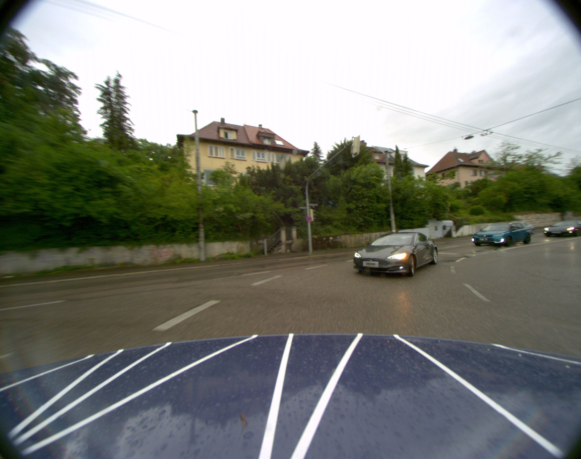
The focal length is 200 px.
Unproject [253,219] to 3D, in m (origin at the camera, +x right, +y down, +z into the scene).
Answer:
(-2.81, -0.92, 14.88)

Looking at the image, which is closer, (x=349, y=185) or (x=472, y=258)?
(x=472, y=258)

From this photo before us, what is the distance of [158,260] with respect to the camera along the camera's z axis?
11.6m

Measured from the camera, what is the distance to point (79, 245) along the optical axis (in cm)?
990

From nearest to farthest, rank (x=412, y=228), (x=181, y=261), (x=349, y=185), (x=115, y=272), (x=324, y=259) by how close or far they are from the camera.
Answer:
(x=115, y=272) → (x=181, y=261) → (x=324, y=259) → (x=349, y=185) → (x=412, y=228)

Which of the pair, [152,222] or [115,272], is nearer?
[115,272]

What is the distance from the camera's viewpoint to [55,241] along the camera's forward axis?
9.52 meters

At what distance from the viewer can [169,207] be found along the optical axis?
1107cm

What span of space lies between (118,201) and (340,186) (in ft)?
50.8

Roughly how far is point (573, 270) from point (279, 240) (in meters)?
14.9

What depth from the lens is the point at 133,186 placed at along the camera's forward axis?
1033 cm

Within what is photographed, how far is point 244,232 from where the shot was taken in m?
13.9

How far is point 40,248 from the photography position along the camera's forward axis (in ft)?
30.2

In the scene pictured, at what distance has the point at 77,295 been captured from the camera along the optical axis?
6300 millimetres

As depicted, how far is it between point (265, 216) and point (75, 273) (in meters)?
10.1

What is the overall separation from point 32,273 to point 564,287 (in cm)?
1983

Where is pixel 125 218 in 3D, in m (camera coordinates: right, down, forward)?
(-8.74, -0.70, 10.73)

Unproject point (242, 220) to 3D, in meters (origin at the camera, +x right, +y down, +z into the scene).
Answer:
(-3.19, -0.76, 13.34)

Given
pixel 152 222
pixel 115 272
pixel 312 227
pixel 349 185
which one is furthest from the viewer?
pixel 349 185

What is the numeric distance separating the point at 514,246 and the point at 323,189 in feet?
44.5

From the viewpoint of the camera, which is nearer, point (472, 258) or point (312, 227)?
point (472, 258)

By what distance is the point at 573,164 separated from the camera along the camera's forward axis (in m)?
41.2

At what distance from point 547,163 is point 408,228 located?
110ft
